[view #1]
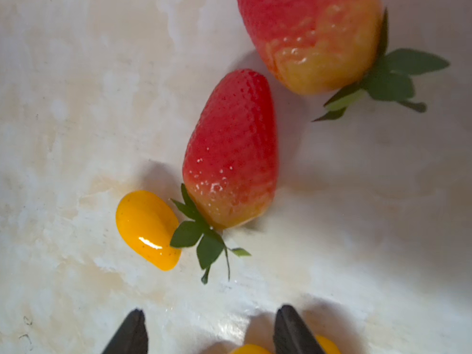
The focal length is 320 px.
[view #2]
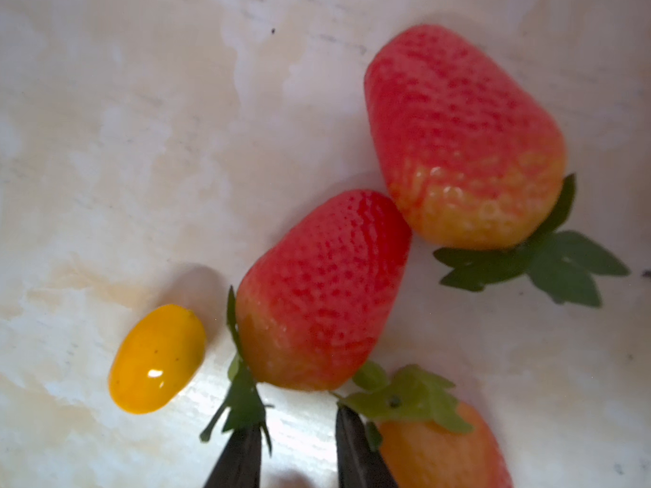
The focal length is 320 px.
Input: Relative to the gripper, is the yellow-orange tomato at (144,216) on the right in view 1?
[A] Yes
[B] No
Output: B
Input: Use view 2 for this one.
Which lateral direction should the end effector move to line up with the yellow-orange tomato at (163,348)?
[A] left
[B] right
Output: A
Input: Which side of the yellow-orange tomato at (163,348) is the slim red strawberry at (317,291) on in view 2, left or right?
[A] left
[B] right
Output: B
